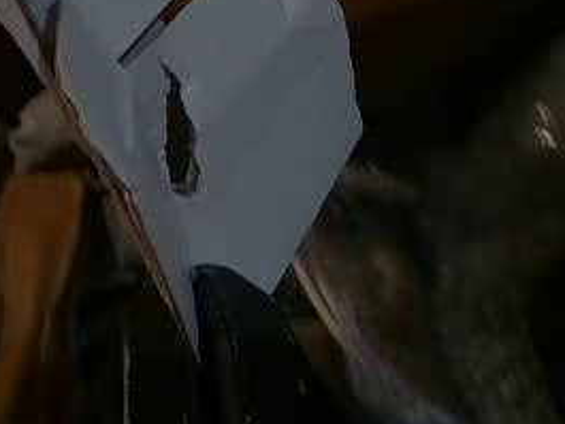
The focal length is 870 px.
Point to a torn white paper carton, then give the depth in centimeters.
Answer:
(199,96), 13.4 centimeters

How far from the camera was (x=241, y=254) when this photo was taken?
0.134 m

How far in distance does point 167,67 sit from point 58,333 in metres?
0.187

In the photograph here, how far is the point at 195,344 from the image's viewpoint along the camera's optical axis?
88 mm

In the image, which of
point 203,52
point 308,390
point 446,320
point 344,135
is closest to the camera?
point 308,390

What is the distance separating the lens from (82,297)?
0.309m

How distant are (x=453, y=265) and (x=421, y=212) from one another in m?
0.020

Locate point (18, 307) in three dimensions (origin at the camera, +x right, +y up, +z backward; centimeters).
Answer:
(-9.1, -3.4, -29.4)

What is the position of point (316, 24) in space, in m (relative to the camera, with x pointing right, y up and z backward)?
(0.006, 0.034, -0.163)

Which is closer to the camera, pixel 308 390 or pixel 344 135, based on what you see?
pixel 308 390

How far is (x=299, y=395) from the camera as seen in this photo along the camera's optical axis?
0.265 ft

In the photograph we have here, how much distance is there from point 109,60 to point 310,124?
5.1cm

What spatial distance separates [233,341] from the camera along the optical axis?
0.084 m

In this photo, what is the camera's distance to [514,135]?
0.988ft

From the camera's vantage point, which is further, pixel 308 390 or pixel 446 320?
pixel 446 320

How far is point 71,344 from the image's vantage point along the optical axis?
29.7 cm

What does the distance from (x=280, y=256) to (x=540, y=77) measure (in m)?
0.195

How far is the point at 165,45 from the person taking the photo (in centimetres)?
12.9
